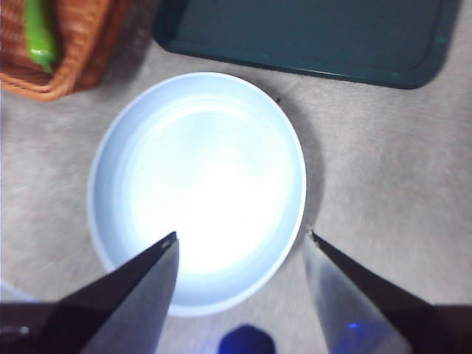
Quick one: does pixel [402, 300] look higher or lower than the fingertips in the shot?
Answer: Lower
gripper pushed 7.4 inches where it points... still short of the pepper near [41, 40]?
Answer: Yes
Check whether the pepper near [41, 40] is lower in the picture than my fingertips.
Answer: No
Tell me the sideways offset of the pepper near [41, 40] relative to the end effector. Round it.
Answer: 0.20 meters to the left
